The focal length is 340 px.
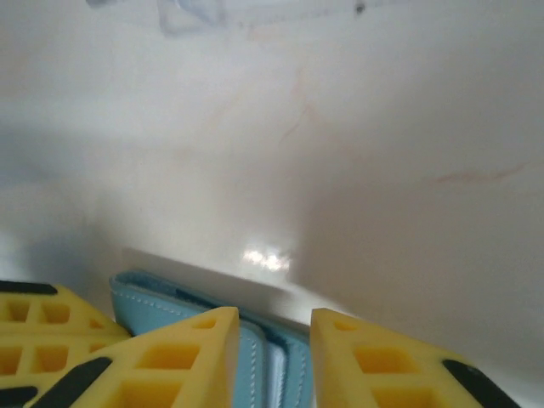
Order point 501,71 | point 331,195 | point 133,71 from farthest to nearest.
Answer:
point 133,71, point 331,195, point 501,71

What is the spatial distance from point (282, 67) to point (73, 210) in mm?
114

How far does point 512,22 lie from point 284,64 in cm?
5.1

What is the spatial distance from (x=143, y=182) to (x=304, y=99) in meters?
0.069

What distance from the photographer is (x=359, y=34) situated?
3.14 inches

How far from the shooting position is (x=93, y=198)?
0.454 ft

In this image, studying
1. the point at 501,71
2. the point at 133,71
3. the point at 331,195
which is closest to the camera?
the point at 501,71

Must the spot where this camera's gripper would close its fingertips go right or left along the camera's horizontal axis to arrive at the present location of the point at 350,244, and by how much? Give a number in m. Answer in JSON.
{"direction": "right", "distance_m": 0.021}

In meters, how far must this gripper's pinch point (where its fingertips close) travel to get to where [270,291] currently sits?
0.017

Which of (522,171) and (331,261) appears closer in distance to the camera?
(522,171)

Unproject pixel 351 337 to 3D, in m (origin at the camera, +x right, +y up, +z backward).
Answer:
(0.018, -0.029, -0.073)

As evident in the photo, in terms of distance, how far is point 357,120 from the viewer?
85 millimetres

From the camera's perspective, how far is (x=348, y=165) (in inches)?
3.49

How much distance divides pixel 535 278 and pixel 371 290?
38mm

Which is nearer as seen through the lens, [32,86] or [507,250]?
[507,250]

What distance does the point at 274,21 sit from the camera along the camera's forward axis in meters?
0.088

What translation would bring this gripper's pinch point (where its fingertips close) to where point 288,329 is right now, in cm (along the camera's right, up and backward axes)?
(0.4, -0.7, -1.3)

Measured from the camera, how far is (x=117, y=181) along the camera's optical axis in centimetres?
12.9

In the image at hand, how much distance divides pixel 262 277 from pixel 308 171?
0.039 meters

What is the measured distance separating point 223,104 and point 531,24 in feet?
0.246

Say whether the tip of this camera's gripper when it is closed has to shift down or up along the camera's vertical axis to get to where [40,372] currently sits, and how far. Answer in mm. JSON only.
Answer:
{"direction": "down", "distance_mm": 22}

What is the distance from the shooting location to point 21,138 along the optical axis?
0.151 meters

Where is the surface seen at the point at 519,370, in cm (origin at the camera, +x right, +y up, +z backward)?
(6.2, -4.1, -8.2)

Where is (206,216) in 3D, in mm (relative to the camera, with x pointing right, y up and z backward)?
(-22, -4, -114)

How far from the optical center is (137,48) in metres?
0.110

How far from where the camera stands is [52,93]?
0.134 m

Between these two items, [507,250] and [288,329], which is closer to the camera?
[507,250]
